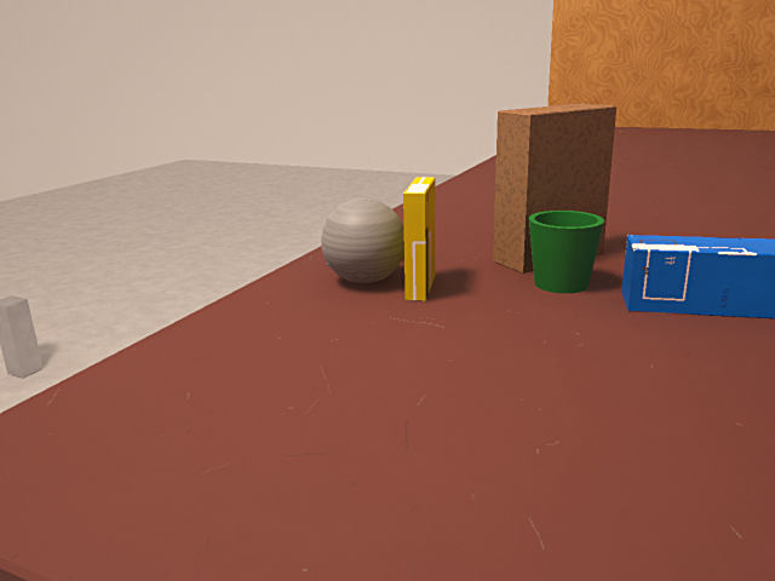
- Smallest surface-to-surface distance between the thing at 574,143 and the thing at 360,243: 0.070m
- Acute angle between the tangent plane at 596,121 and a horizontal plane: 90°
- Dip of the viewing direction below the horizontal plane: 20°
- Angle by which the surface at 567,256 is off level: 82°
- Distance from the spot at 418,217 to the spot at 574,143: 0.131m
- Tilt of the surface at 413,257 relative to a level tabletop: 90°
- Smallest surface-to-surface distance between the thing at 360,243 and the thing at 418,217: 0.005m
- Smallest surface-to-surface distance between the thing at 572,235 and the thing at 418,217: 0.061m
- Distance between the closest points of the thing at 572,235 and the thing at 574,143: 0.007m
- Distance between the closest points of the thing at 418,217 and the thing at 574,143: 0.053m
